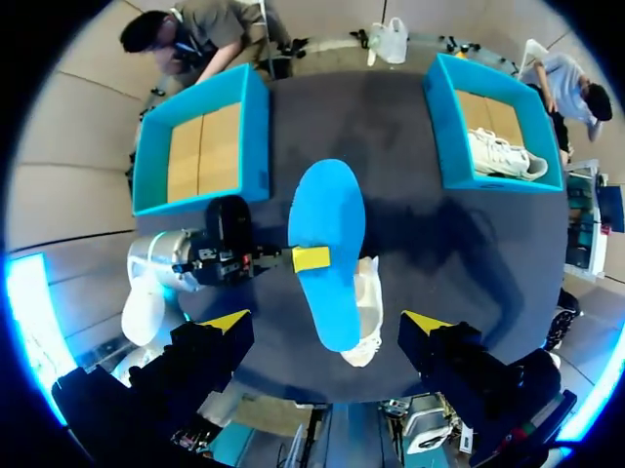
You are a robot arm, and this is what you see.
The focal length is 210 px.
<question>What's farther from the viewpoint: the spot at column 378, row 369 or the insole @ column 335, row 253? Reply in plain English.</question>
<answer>When the spot at column 378, row 369 and the insole @ column 335, row 253 are compared by camera distance, the farther is the spot at column 378, row 369.</answer>
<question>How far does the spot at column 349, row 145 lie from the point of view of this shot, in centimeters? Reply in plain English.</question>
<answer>The camera sees the spot at column 349, row 145 at a depth of 43.2cm.</answer>
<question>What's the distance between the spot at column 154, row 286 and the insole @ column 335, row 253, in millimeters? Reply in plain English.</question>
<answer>The insole @ column 335, row 253 lies at a distance from the spot at column 154, row 286 of about 282mm.</answer>
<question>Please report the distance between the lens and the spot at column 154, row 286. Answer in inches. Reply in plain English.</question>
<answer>The spot at column 154, row 286 lies at roughly 9.1in from the camera.</answer>
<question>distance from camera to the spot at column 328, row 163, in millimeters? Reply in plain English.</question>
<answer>The z-distance from the camera to the spot at column 328, row 163 is 240mm.</answer>
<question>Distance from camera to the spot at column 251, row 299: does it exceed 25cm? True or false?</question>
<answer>True</answer>
